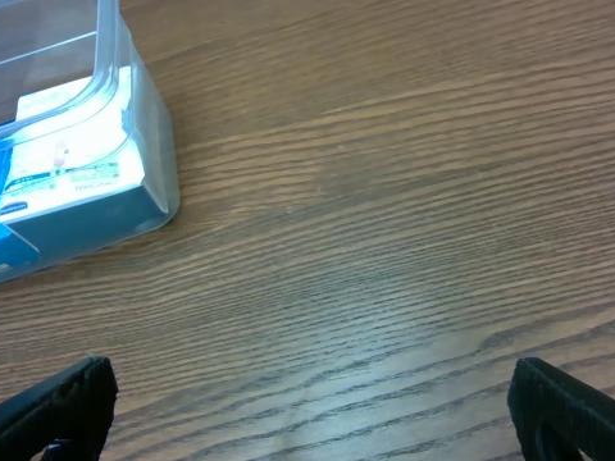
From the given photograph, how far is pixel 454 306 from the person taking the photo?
195mm

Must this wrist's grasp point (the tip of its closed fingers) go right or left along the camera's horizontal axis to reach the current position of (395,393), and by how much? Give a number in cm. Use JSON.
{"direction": "right", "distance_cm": 3.8}

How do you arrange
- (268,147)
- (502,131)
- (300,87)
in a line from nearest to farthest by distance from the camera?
(502,131), (268,147), (300,87)

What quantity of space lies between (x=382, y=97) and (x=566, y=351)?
183 mm

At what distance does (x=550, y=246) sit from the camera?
202mm

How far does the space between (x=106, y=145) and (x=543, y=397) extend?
23.6cm

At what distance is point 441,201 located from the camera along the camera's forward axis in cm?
22.6

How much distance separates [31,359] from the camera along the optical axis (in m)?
0.220

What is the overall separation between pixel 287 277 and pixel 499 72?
0.194 meters

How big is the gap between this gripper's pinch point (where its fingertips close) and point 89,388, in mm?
46

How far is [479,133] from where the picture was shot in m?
0.246

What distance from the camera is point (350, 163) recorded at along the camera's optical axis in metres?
0.252

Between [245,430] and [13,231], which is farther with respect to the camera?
[13,231]

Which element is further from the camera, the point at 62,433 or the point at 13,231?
the point at 13,231

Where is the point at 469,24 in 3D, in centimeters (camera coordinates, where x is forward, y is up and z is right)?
(30.1, 15.0, 11.9)

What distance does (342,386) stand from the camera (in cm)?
18.5

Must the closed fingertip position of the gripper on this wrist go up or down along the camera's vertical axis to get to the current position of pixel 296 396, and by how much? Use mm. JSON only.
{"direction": "down", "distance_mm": 40}

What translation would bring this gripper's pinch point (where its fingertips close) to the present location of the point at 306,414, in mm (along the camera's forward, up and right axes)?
(86, -46, 0)

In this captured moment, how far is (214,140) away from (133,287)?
0.369 feet

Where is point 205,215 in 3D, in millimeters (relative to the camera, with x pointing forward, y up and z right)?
(251, 9, -61)

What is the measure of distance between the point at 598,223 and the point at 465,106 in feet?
0.338

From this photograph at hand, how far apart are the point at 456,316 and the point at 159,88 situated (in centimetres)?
27.6

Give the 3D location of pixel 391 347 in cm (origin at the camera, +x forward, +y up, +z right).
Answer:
(19.0, -5.4, 3.8)

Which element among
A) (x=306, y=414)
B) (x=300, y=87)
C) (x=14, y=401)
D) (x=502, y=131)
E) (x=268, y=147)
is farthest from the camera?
(x=300, y=87)

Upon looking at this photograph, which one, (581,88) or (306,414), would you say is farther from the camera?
(581,88)

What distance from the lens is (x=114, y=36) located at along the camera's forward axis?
0.660 feet

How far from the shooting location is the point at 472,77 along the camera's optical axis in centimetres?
27.2
